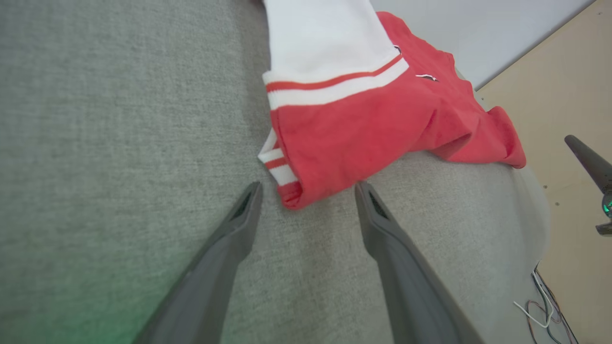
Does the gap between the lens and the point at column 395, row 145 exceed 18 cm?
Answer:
No.
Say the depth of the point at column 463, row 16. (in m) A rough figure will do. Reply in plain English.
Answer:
Seen from the camera, the point at column 463, row 16 lies at a depth of 0.75 m.
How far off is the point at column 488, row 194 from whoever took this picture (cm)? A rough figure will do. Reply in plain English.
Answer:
The camera sees the point at column 488, row 194 at a depth of 24 cm.
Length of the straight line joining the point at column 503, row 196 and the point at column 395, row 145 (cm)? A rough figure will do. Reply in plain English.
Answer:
Measured point to point, the point at column 503, row 196 and the point at column 395, row 145 are 24 cm apart.
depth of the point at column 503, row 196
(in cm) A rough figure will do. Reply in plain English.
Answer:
The estimated depth of the point at column 503, row 196 from the camera is 27 cm.
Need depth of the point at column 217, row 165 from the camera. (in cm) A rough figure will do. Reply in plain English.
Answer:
The distance between the lens and the point at column 217, row 165 is 9 cm.
